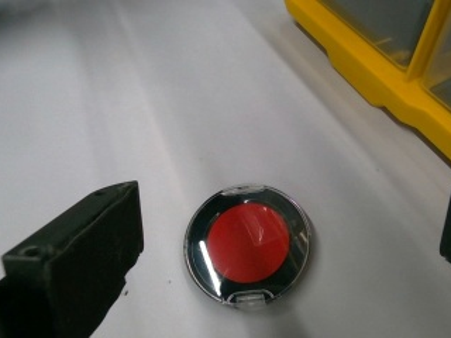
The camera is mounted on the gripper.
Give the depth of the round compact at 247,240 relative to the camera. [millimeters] Its depth is about 149 millimeters.
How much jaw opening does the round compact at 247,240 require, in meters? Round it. I'd say 0.06 meters.
